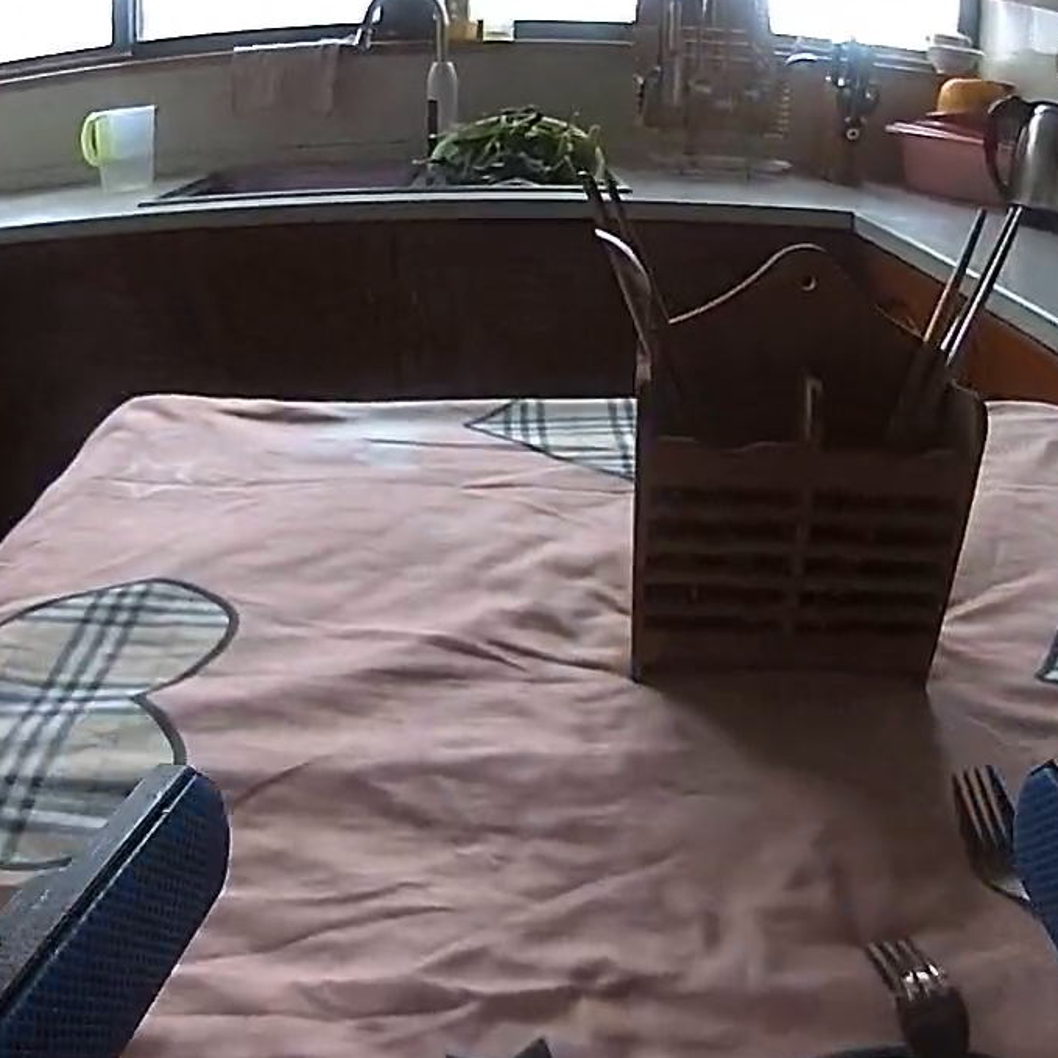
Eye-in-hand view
- Is the width of the wooden utensil holder above 20 centimetres?
1: Yes
2: No
- 2
- The pink cloth at (379, 715) to the wooden utensil holder at (804, 521), how far?
1: 38.4 centimetres
2: 19.5 centimetres
- 2
- Which is nearer to us in this shot, the kettle or the pink cloth?
1: the pink cloth
2: the kettle
- 1
